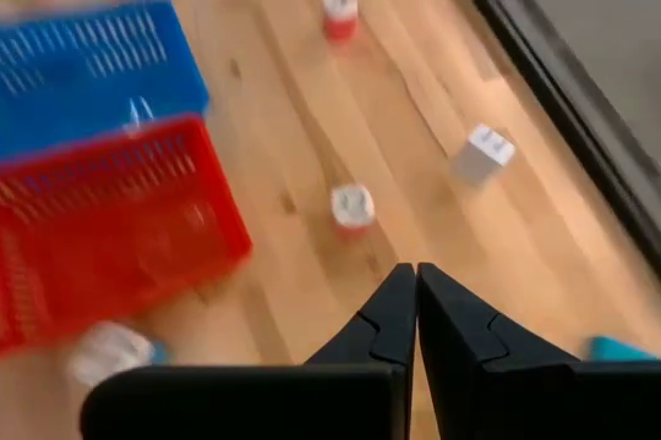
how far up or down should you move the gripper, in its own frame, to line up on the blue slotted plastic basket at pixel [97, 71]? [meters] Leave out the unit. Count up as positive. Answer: 0.053
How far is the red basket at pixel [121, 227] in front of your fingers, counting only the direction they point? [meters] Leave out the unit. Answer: 0.173
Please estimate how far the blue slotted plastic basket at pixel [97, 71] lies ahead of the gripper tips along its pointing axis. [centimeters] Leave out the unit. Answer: 25.2
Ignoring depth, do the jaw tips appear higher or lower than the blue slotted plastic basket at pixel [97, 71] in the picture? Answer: lower
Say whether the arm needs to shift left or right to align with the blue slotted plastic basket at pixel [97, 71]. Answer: left
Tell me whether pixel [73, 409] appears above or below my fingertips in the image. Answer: below
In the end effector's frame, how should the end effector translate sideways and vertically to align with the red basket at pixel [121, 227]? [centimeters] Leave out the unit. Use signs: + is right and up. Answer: -20.5, -5.5
